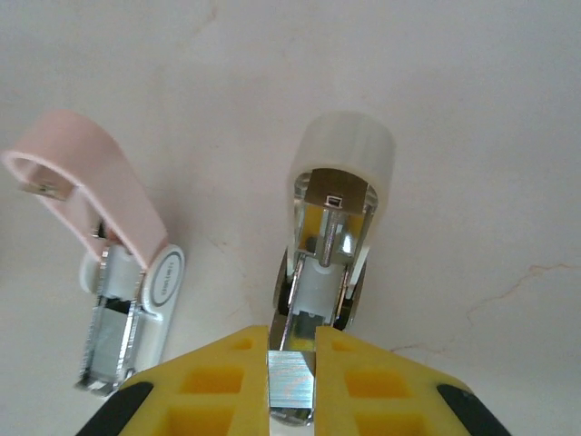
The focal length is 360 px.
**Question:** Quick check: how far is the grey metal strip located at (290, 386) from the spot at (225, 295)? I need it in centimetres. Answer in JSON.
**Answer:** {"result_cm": 5.3}

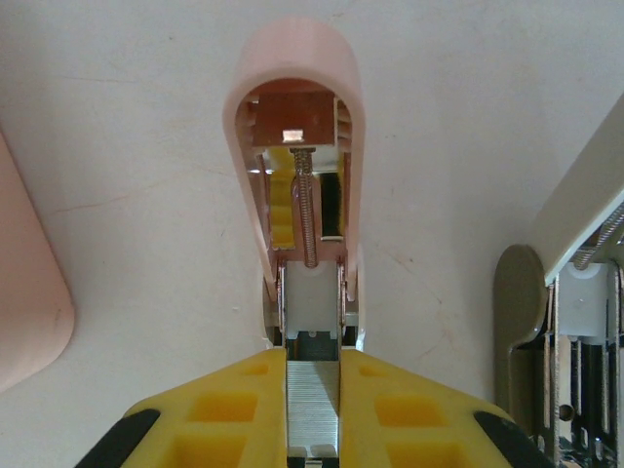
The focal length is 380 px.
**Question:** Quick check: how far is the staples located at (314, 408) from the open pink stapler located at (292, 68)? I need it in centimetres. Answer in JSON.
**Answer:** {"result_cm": 7.7}

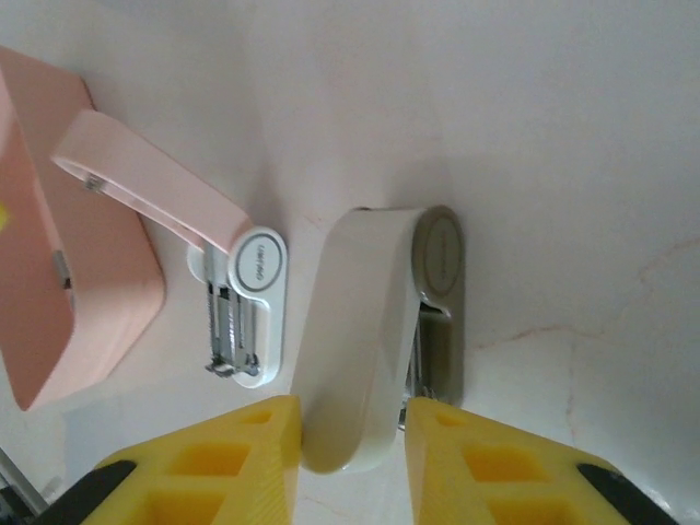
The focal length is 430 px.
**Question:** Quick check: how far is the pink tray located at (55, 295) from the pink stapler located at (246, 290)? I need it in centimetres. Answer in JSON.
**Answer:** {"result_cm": 21.5}

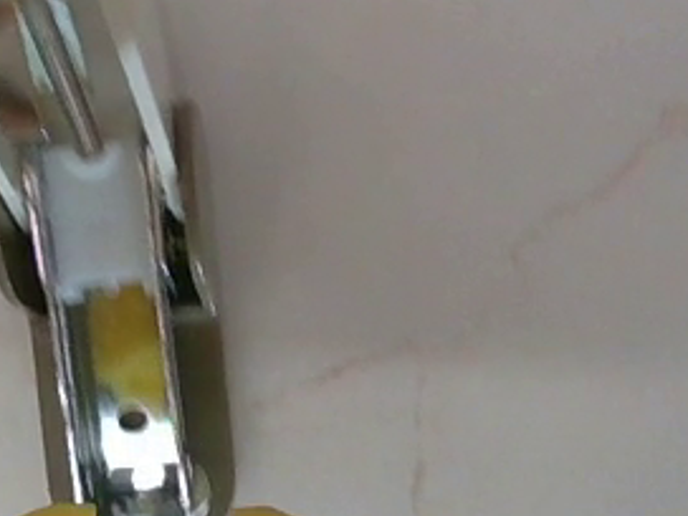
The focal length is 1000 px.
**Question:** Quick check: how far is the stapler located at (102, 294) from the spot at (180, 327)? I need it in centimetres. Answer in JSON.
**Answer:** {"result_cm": 1.3}

